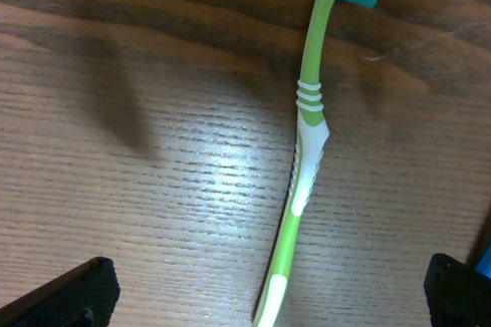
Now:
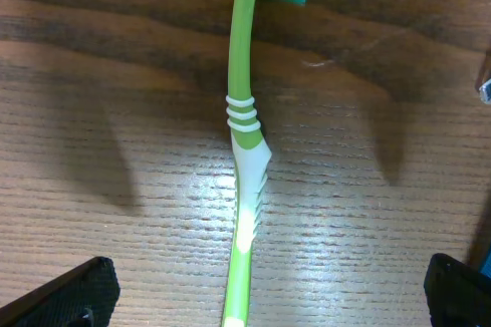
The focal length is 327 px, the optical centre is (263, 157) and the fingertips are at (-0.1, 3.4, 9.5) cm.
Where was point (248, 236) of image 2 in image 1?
[301, 202]
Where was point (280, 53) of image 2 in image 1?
[343, 47]
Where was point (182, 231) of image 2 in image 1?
[239, 197]
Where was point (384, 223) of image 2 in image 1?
[412, 198]
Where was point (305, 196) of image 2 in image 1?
[348, 171]
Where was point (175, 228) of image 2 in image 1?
[233, 194]
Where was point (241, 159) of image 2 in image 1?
[305, 135]
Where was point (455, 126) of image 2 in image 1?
[480, 118]
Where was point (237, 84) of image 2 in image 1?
[309, 70]
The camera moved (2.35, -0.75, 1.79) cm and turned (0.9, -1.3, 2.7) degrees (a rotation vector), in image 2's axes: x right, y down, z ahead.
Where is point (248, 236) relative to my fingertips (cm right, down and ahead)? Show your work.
Match in image 1: (301, 202)
Lens distortion: small
Corrected for the turn = (301, 202) rotated by (-0.9, 1.3, -2.7) degrees = (311, 205)
Shift in x = 311 - 248 = 63 px
Pixels from centre = 311 - 263 = 48 px
Depth = (focal length * move right - pixels from centre * move ahead) / shift = (327 * 2.35 - 48 * 1.79) / 63 = (768.45 - 85.92) / 63 = 682.53 / 63 = 10.8 cm
Right of the camera = (x - centre x) * depth / focal length = (248 - 263) * 10.8 / 327 = -0.5 cm
Down from the camera = (y - centre y) * depth / focal length = (236 - 157) * 10.8 / 327 = 2.6 cm
From the fingertips = (right, down, depth) - fingertips = (-0.5, 2.6, 10.8) - (-0.1, 3.4, 9.5) = (-0.4, -0.8, 1.3) cm
Is that point where the fingertips would close? maybe
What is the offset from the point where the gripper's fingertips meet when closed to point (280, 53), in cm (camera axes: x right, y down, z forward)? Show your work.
Match in image 1: (343, 47)
Lens distortion: small
Corrected for the turn = (343, 47) rotated by (-0.9, 1.3, -2.7) degrees = (345, 48)
Shift in x = 345 - 280 = 65 px
Pixels from centre = 345 - 263 = 82 px
Depth = (focal length * move right - pixels from centre * move ahead) / shift = (327 * 2.35 - 82 * 1.79) / 65 = (768.45 - 146.78) / 65 = 621.67 / 65 = 9.6 cm
Right of the camera = (x - centre x) * depth / focal length = (280 - 263) * 9.6 / 327 = 0.5 cm
Down from the camera = (y - centre y) * depth / focal length = (53 - 157) * 9.6 / 327 = -3.1 cm
From the fingertips = (right, down, depth) - fingertips = (0.5, -3.1, 9.6) - (-0.1, 3.4, 9.5) = (0.6, -6.5, 0.1) cm
Is that point where the fingertips would close? no
